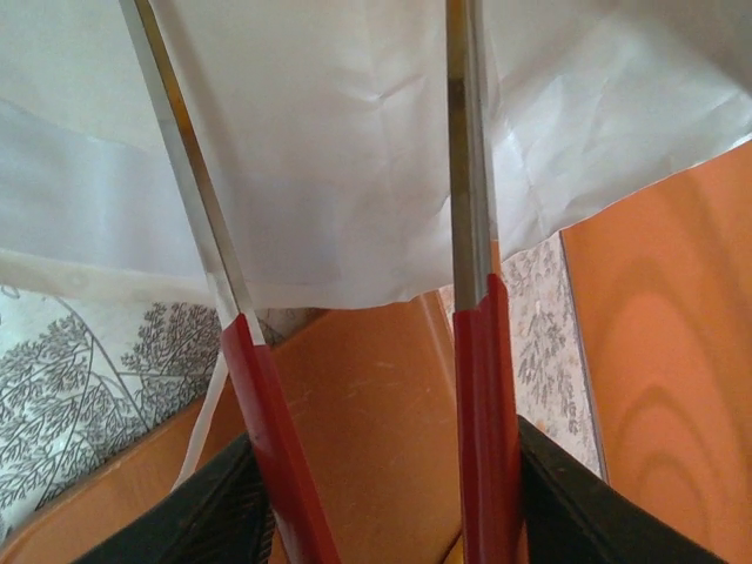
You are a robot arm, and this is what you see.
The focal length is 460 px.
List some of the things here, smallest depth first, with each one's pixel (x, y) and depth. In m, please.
white cord: [199, 434]; 0.208 m
orange wooden cabinet: [370, 394]; 0.285 m
orange wooden cabinet: [662, 277]; 0.480 m

